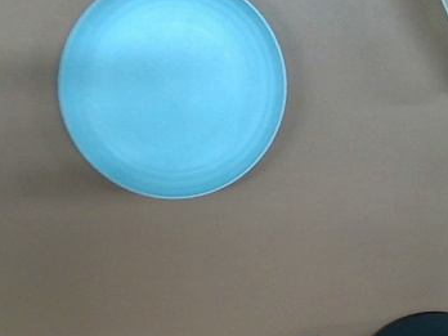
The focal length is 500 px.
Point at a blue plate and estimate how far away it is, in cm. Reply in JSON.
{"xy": [173, 68], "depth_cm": 45.5}
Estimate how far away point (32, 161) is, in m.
0.486
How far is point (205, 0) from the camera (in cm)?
43.6
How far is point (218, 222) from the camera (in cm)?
49.9
